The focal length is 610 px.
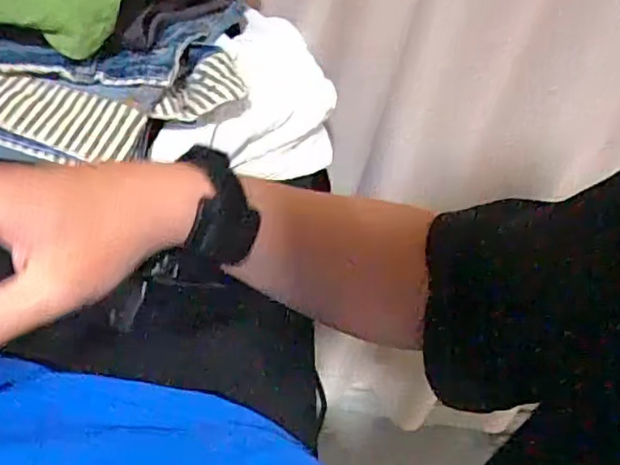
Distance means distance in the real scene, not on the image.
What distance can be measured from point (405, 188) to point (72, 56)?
57.0 cm

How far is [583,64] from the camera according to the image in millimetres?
809

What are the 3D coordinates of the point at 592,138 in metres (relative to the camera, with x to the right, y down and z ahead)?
(0.354, -0.121, 0.870)

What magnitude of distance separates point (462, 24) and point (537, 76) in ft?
0.432

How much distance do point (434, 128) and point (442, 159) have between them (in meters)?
0.052

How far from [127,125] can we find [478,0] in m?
0.460

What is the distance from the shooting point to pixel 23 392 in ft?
1.132

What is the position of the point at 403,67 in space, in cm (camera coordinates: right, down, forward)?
(10.7, -20.2, 78.1)

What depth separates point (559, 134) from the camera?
2.851ft

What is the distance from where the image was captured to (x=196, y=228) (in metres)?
0.290

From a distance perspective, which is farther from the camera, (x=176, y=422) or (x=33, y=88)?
(x=33, y=88)

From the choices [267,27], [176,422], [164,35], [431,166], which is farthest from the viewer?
[431,166]

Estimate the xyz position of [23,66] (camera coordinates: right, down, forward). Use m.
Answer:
(-0.224, -0.130, 0.444)

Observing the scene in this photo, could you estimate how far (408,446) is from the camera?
1068 millimetres

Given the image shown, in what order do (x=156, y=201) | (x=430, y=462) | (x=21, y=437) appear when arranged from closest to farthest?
(x=156, y=201), (x=21, y=437), (x=430, y=462)

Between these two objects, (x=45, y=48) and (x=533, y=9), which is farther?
(x=533, y=9)

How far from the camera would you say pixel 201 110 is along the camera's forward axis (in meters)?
0.493

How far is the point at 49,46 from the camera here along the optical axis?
0.452 m

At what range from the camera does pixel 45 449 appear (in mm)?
338

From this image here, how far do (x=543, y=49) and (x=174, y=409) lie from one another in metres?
0.640

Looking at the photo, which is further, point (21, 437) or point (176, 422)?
point (176, 422)

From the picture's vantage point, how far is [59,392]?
0.354 m
